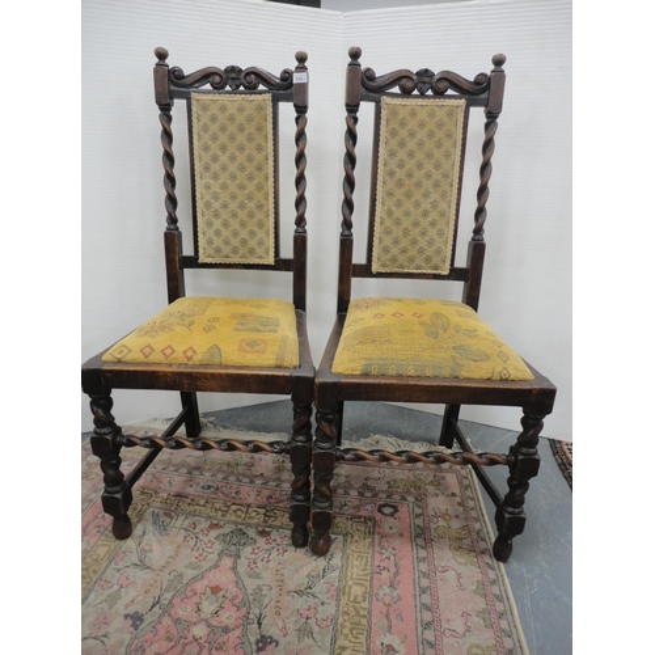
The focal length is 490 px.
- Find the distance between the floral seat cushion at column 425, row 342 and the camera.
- roughly 1058 mm
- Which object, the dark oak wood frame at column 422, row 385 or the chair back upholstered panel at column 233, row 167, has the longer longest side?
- the dark oak wood frame
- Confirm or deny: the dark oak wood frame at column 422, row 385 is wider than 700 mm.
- no
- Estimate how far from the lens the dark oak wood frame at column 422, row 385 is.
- roughly 999 mm
